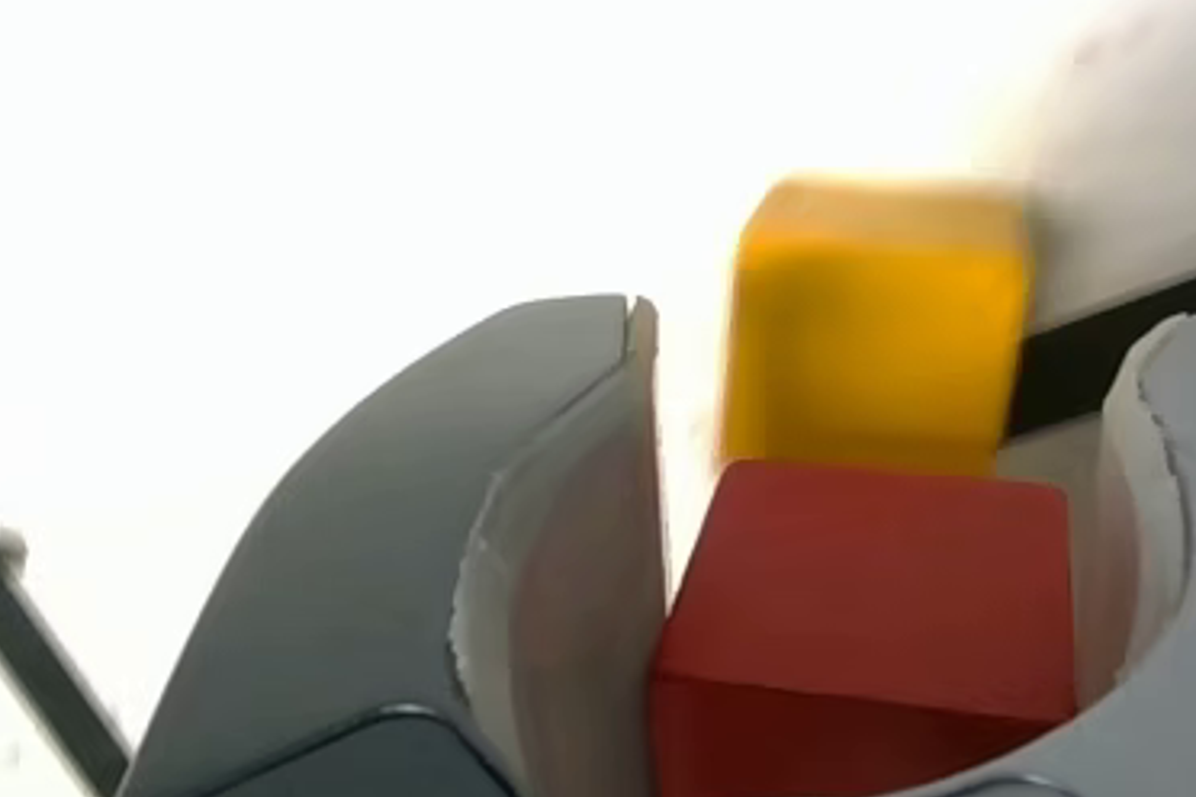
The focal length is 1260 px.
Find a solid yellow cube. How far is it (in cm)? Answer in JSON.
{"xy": [879, 297], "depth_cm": 17.4}
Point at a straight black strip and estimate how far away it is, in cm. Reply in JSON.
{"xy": [8, 625], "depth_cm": 29.3}
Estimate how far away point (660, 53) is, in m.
0.208
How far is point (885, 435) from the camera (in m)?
0.181
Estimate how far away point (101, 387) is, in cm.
26.0
